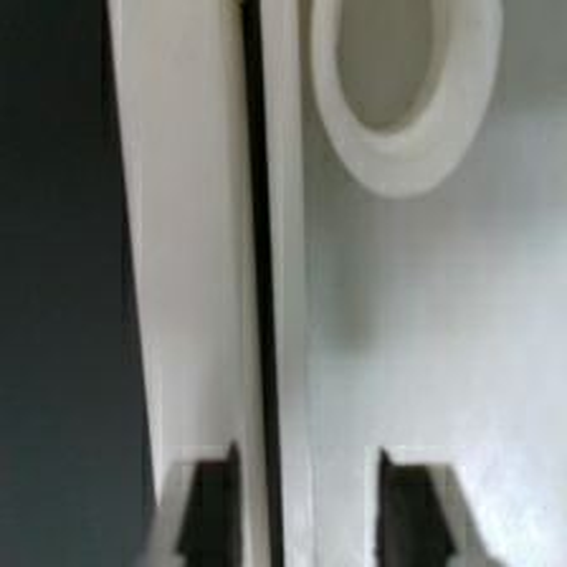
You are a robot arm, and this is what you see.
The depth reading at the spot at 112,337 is 11.1 cm.
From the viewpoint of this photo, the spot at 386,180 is 7.8 cm away.
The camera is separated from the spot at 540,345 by 10.7 cm.
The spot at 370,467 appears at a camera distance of 11.3 cm.
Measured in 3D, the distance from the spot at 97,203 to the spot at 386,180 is 7.5 cm.
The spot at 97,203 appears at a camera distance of 10.6 cm.
